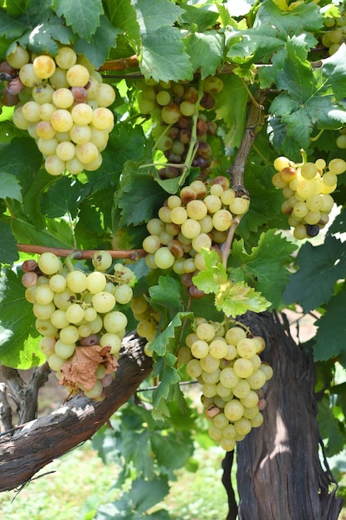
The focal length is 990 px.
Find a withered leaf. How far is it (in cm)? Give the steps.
Pixel: (87, 366)
Opposite edges: (59, 383), (109, 353)
Apparent size = sqrt((109 - 59)^2 + (383 - 353)^2) = 58 px
Real size ≈ 5.7 cm
Distance from the camera = focal length * real size / apparent size = 990 * 5.7 / 58 = 97.3 cm
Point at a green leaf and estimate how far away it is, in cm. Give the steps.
Pixel: (265, 264)
Opposite edges: (261, 233), (278, 307)
Apparent size = sqrt((278 - 261)^2 + (307 - 233)^2) = 76 px
Real size ≈ 8.3 cm
Distance from the camera = focal length * real size / apparent size = 990 * 8.3 / 76 = 108.1 cm
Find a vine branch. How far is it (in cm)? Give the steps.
Pixel: (80, 252)
Opposite edges: (17, 247), (144, 255)
Apparent size = sqrt((144 - 17)^2 + (255 - 247)^2) = 127 px
Real size ≈ 13.1 cm
Distance from the camera = focal length * real size / apparent size = 990 * 13.1 / 127 = 102.1 cm
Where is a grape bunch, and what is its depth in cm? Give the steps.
Pixel: (80, 317)
Opposite edges: (51, 252), (95, 397)
Apparent size = sqrt((95 - 51)^2 + (397 - 252)^2) = 152 px
Real size ≈ 14.8 cm
Distance from the camera = focal length * real size / apparent size = 990 * 14.8 / 152 = 96.4 cm
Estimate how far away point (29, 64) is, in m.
0.919
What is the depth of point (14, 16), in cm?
92.9
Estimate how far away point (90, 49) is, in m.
0.923
